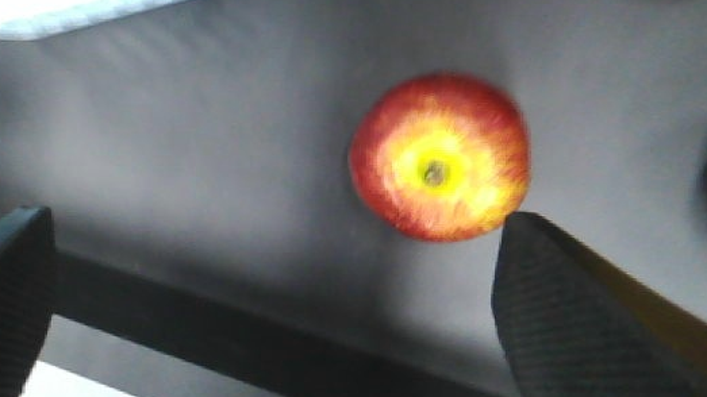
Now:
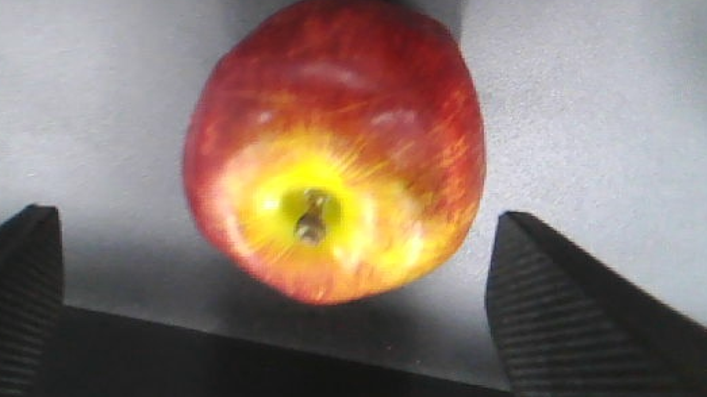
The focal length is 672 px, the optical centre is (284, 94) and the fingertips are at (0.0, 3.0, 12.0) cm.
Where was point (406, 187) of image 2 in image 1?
[490, 156]
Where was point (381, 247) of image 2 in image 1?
[473, 190]
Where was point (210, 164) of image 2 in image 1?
[379, 135]
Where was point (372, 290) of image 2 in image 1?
[462, 224]
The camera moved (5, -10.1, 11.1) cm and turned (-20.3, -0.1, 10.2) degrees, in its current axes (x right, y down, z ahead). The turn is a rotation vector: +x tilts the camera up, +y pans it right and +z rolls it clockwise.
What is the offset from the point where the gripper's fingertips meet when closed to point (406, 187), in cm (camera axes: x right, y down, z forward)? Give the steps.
Same point in image 1: (490, 156)
Lens distortion: small
Corrected for the turn = (490, 156) rotated by (20.3, 0.1, -10.2) degrees = (486, -125)
Shift in y = -125 - 187 = -312 px
Pixels from centre = -125 - 94 = -219 px
Depth = (focal length · move down - pixels from centre · move ahead) / shift = (672 · (-10.1) - (-219) · 11.1) / (-312) = (-6787.2 - (-2430.9)) / (-312) = -4356.3 / (-312) = 14.0 cm
Right of the camera = (x - centre x) · depth / focal length = (406 - 284) · 14.0 / 672 = 2.5 cm
Down from the camera = (y - centre y) · depth / focal length = (187 - 94) · 14.0 / 672 = 1.9 cm
Offset = (right, down, depth) - fingertips = (2.5, 1.9, 14.0) - (0.0, 3.0, 12.0) = (2.5, -1.1, 2.0) cm
Between the fingers? no
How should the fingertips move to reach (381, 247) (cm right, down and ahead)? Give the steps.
Same point in image 1: (473, 190)
Lens distortion: small
Corrected for the turn = (473, 190) rotated by (20.3, 0.1, -10.2) degrees = (471, -86)
Shift in y = -86 - 247 = -333 px
Pixels from centre = -86 - 94 = -180 px
Depth = (focal length · move down - pixels from centre · move ahead) / shift = (672 · (-10.1) - (-180) · 11.1) / (-333) = (-6787.2 - (-1998)) / (-333) = -4789.2 / (-333) = 14.4 cm
Right of the camera = (x - centre x) · depth / focal length = (381 - 284) · 14.4 / 672 = 2.1 cm
Down from the camera = (y - centre y) · depth / focal length = (247 - 94) · 14.4 / 672 = 3.3 cm
Offset = (right, down, depth) - fingertips = (2.1, 3.3, 14.4) - (0.0, 3.0, 12.0) = (2.1, 0.3, 2.4) cm
Between the fingers? no
